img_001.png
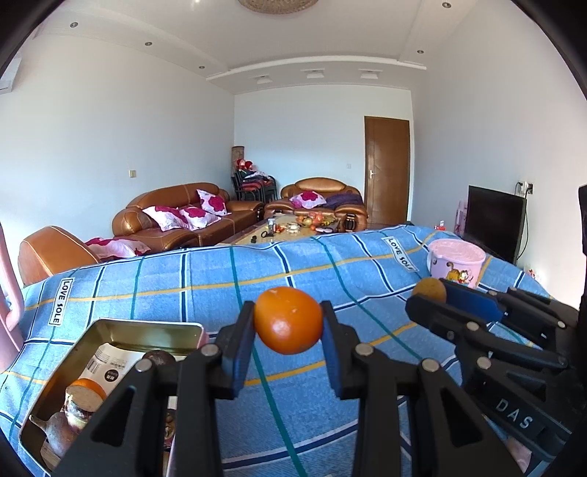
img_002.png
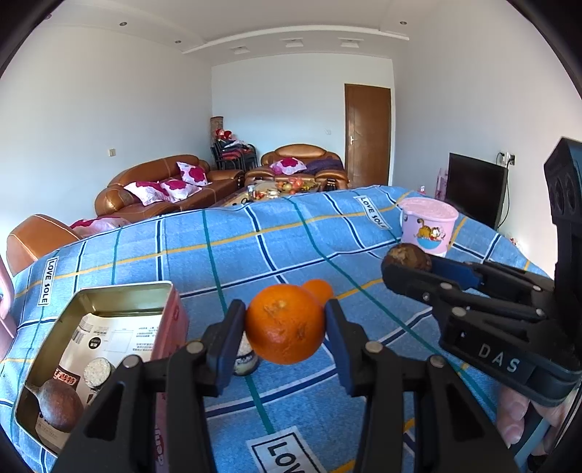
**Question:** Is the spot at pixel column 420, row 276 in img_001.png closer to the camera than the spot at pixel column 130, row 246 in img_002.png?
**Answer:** No.

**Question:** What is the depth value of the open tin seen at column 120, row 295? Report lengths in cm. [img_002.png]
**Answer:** 20.0

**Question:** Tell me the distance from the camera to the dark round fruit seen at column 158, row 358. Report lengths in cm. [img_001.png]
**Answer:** 17.2

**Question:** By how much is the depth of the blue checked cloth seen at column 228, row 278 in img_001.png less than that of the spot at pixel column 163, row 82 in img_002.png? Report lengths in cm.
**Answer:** 192.7

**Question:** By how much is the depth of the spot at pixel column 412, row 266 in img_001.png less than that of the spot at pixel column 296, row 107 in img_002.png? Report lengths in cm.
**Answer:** 309.6

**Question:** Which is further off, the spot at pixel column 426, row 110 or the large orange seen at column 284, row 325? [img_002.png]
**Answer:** spot at pixel column 426, row 110

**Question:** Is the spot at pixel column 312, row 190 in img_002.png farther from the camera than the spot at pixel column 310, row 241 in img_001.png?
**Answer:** Yes.

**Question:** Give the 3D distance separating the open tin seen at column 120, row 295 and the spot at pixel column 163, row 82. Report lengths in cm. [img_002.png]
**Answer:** 364.2

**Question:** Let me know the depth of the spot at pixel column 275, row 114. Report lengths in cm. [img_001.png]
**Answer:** 378.3

